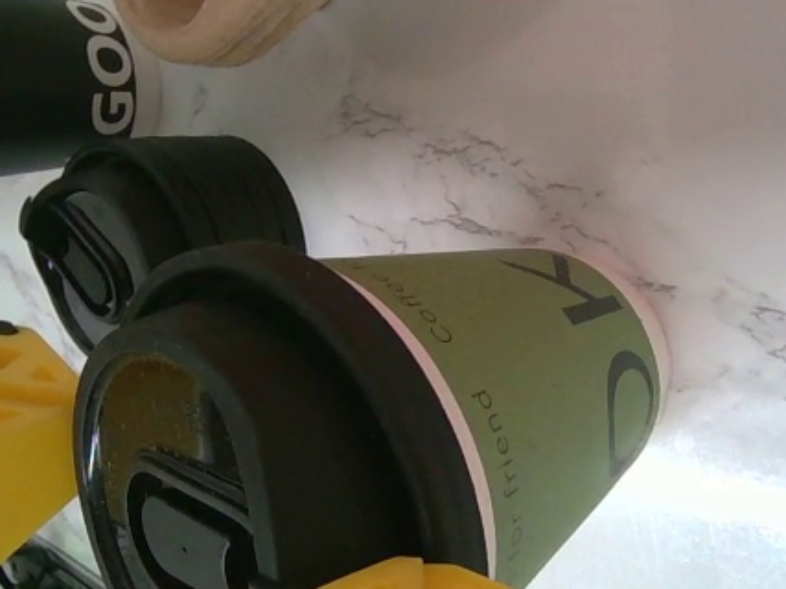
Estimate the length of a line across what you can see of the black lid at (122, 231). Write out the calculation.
Actual span: about 9.3 cm
Endpoints: (39, 271), (268, 162)
Span in the image = sqrt((268 - 39)^2 + (271 - 162)^2) = 254 px
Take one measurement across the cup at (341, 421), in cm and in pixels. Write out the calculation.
Actual span: about 12.8 cm
Endpoints: (77, 471), (665, 360)
Span in the image = sqrt((665 - 77)^2 + (471 - 360)^2) = 598 px
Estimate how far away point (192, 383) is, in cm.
10.3
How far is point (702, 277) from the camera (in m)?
0.174
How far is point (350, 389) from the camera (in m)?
0.098
